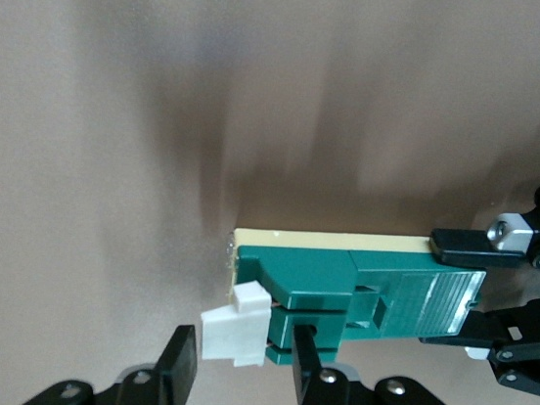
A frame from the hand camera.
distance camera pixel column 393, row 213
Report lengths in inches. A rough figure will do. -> Approximately 7 inches.
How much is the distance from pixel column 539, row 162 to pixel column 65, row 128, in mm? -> Approximately 221 millimeters.
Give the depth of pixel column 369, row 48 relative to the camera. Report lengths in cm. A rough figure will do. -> Approximately 15 centimeters.
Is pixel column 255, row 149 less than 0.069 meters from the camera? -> No.
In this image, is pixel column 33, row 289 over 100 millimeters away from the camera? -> Yes.
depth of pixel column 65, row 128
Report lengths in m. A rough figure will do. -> Approximately 0.15 meters.
